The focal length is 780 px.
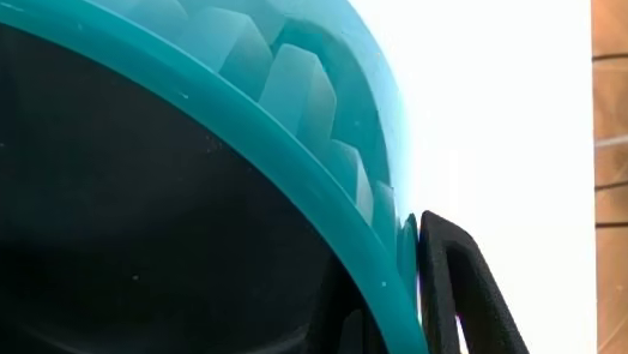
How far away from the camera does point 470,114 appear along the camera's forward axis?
0.694ft

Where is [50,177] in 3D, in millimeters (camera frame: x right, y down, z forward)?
(-39, 0, 116)

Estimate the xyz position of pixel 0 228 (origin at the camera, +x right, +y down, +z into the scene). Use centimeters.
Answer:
(-4.8, 0.8, 11.9)

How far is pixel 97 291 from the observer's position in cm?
12.2

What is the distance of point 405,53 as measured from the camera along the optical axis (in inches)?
8.19

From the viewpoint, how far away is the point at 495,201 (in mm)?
214

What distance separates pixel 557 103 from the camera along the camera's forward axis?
0.22 metres

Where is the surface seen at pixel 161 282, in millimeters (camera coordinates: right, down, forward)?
(-24, 17, 122)

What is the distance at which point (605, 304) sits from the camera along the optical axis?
1004mm

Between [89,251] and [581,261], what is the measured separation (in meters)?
0.15

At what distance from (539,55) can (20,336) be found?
0.15m

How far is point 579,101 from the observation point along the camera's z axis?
21.9 centimetres

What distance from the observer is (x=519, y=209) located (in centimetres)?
21.5

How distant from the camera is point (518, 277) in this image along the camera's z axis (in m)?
0.22
